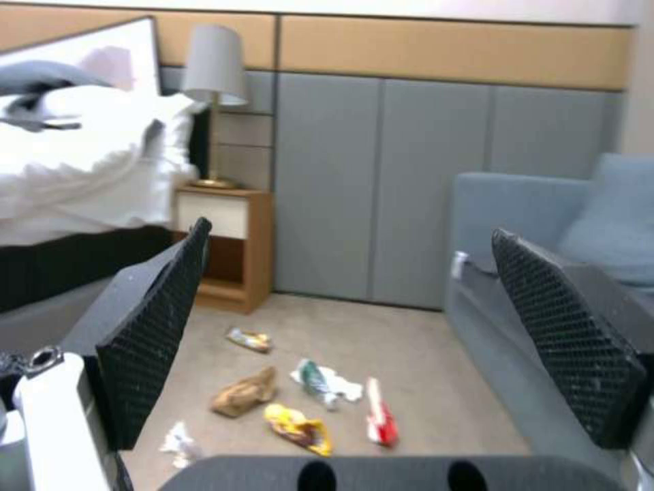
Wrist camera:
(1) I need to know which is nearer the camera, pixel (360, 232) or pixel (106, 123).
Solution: Pixel (106, 123) is nearer.
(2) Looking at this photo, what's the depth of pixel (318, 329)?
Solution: It's roughly 1.45 m from the lens.
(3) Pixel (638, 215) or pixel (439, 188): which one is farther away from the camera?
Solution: Pixel (439, 188), I'd say.
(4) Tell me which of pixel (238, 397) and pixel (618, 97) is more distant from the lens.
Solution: pixel (618, 97)
